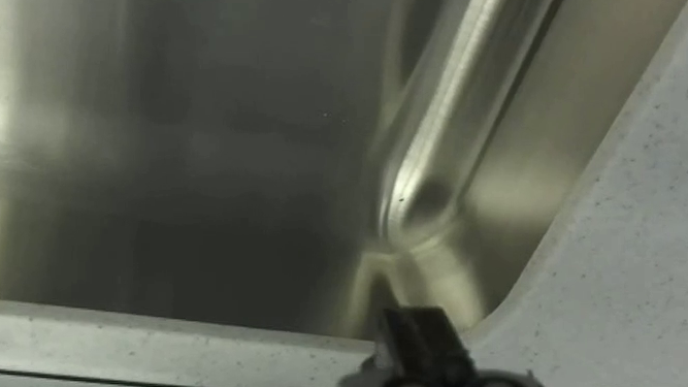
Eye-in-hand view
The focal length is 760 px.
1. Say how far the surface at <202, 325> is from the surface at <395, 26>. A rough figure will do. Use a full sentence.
The segment joining the surface at <202, 325> and the surface at <395, 26> has a length of 21 centimetres.
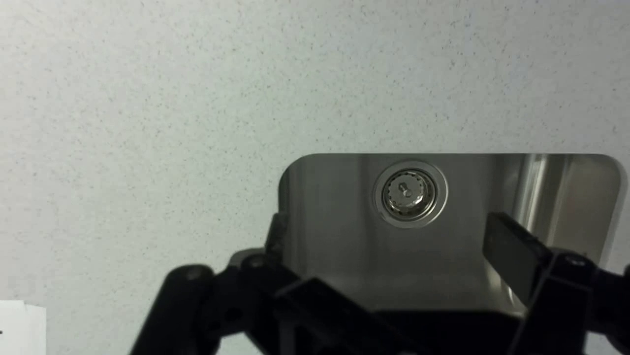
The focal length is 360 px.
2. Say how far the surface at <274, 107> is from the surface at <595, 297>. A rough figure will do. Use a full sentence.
The segment joining the surface at <274, 107> and the surface at <595, 297> has a length of 31 centimetres.
